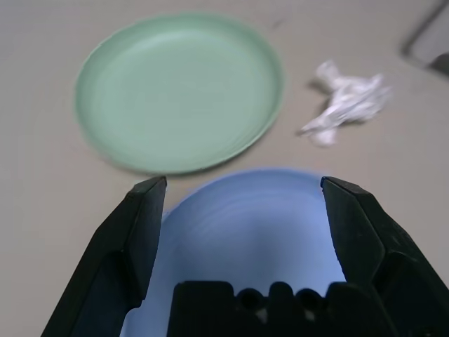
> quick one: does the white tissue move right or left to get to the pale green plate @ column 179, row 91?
Left
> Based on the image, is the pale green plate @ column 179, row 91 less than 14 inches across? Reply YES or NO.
YES
